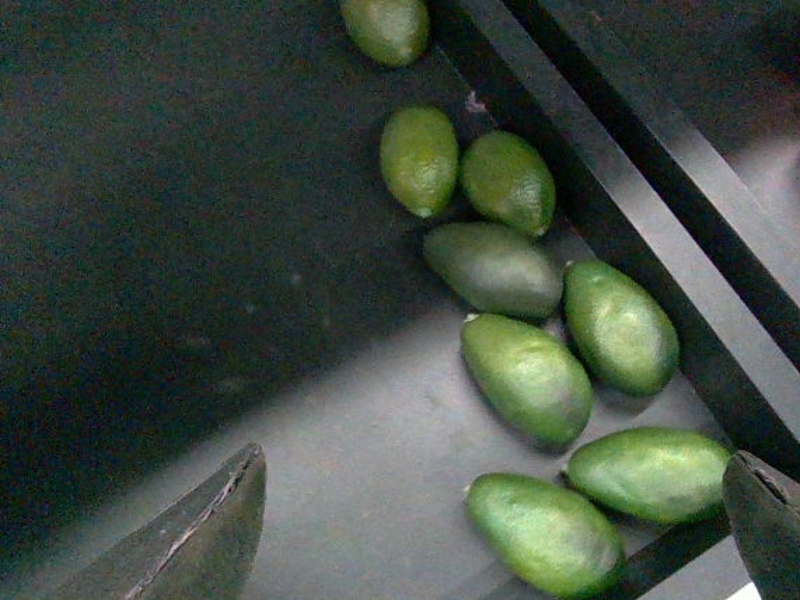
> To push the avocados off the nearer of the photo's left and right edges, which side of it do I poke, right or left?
left
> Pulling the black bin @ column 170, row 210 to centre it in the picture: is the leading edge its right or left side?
right
